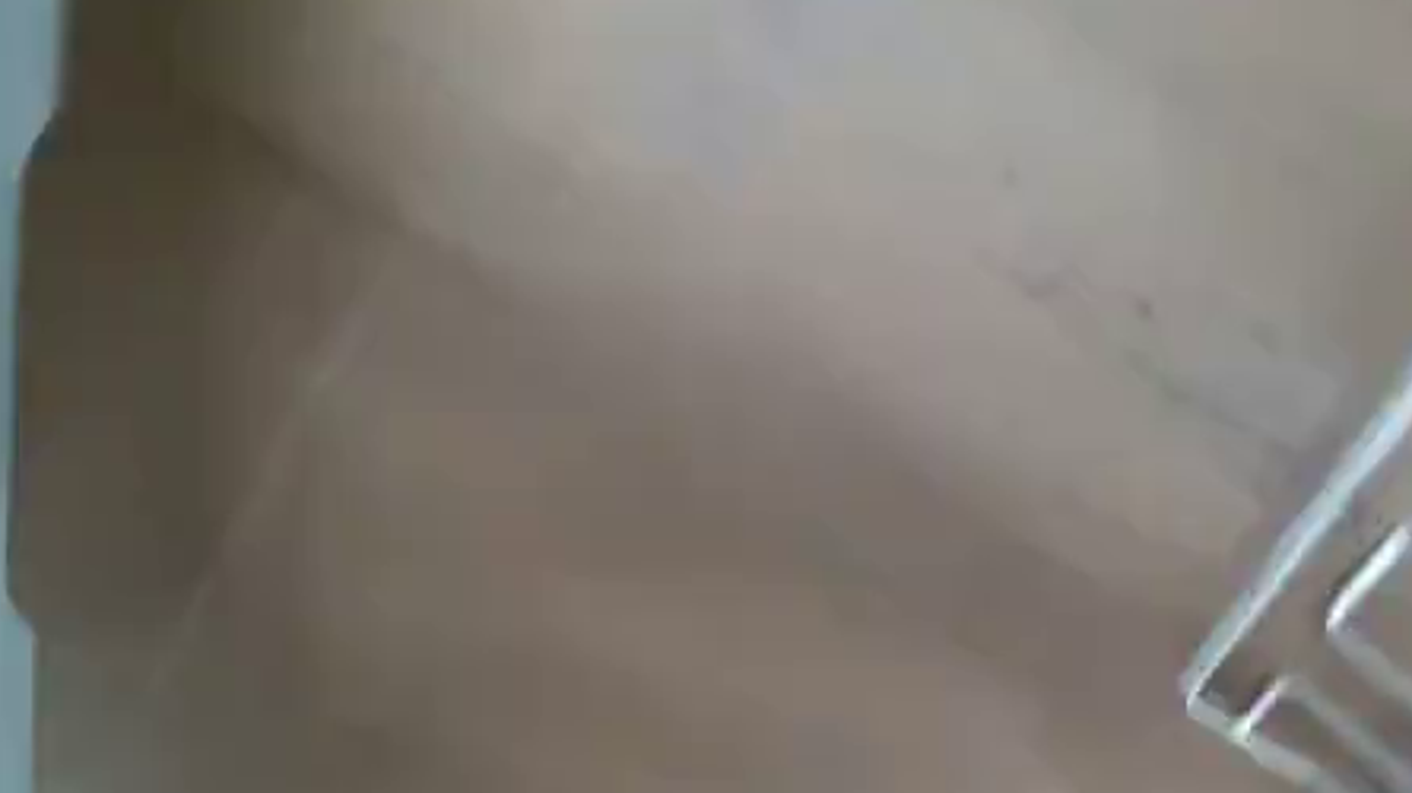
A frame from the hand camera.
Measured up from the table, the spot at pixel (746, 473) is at 0 cm.
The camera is 41 cm above the table.
